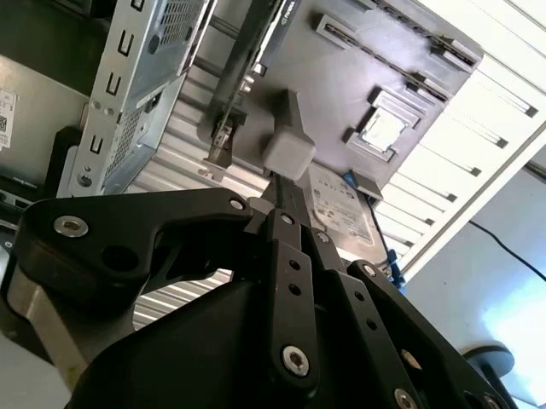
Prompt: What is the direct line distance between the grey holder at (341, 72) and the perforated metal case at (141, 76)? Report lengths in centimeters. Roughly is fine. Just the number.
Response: 21

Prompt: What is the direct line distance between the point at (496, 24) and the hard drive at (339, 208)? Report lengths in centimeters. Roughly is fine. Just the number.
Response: 22

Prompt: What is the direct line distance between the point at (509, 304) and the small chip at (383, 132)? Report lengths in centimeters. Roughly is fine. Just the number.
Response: 184

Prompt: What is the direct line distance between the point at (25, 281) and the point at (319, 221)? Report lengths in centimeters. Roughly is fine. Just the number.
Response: 22

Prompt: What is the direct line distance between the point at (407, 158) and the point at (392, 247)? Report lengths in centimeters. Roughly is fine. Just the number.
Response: 13

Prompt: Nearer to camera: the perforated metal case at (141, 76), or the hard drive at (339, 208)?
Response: perforated metal case

